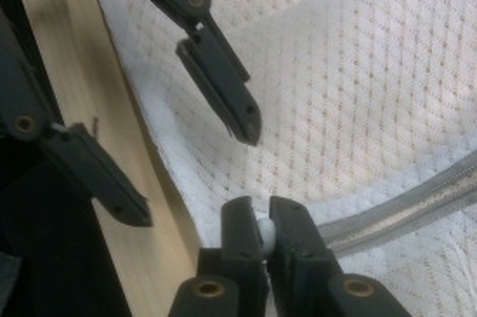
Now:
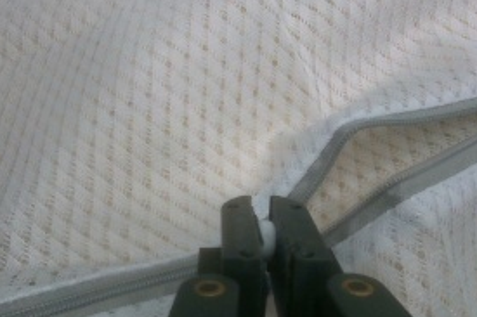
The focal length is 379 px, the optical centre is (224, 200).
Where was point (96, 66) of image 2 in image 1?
[307, 39]
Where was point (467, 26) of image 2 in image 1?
out of view
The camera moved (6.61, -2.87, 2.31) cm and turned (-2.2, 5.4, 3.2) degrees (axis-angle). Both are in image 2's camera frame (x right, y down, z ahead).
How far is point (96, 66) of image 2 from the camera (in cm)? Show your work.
In image 1: (307, 39)
Lens distortion: small
Corrected for the turn = (307, 39) rotated by (2.2, -5.4, -3.2) degrees = (262, 21)
Parallax in x = 262 - 96 = 166 px
Pixels from centre = 262 - 224 = 38 px
Depth = (focal length * move right - pixels from centre * move ahead) / parallax = (379 * 6.61 - 38 * 2.31) / 166 = (2505.19 - 87.78) / 166 = 2417.41 / 166 = 14.6 cm
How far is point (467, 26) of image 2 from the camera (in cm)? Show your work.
In image 1: out of view, so can't triangulate
Depth by eye ~ 14.0 cm
